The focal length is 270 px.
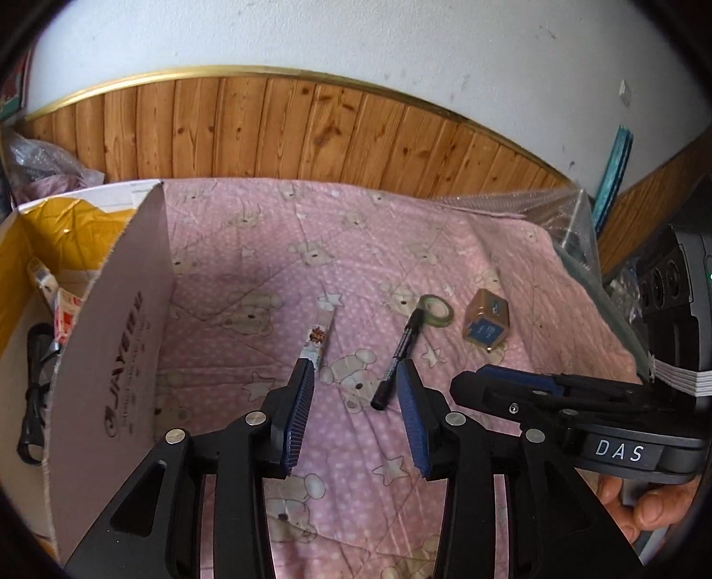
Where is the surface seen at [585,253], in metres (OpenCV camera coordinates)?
(0.794, -0.143, 0.675)

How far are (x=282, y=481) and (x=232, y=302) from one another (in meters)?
0.18

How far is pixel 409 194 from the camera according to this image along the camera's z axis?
0.61 m

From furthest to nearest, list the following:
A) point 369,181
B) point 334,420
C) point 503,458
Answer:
point 369,181
point 334,420
point 503,458

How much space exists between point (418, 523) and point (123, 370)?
229mm

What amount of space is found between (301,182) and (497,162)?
0.49m

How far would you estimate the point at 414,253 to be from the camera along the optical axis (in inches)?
16.71

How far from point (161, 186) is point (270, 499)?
267 mm

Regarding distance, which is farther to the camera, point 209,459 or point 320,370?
point 320,370

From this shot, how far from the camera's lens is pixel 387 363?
0.26 metres

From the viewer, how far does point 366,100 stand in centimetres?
43.7

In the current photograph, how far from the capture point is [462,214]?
618 millimetres

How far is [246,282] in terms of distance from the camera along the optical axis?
0.957 ft

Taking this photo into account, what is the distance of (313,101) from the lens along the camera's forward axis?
42.1cm

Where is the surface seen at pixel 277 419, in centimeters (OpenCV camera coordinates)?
(-2.4, 3.9, 7.8)

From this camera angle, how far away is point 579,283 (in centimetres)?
56.7

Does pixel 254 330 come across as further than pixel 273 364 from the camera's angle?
Yes

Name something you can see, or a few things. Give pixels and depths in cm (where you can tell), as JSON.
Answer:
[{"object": "black pen", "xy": [397, 356]}, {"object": "pink quilt", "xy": [401, 250], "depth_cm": 42.2}, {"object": "cardboard box", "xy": [116, 321], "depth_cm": 11.5}]
